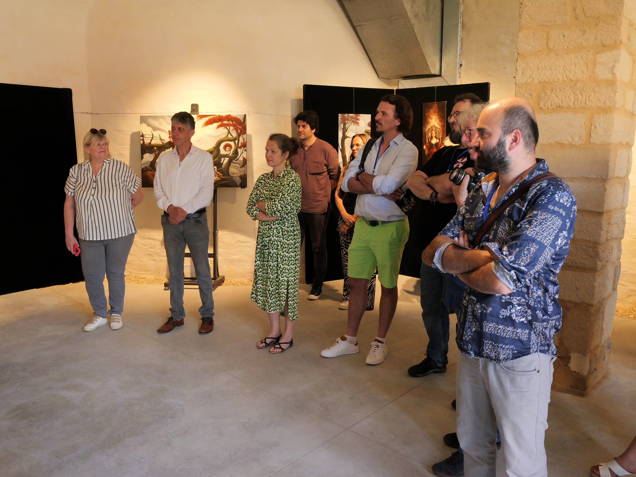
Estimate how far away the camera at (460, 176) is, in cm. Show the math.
Opposite edges: (453, 168), (477, 184)
Physical size ≈ 12.5 cm
Apparent size = √((477 − 453)² + (184 − 168)²) = 29 px
Focal length ≈ 510 px
Depth = focal length × physical size / apparent size = 510 × 12.5 / 29 = 219.8 cm
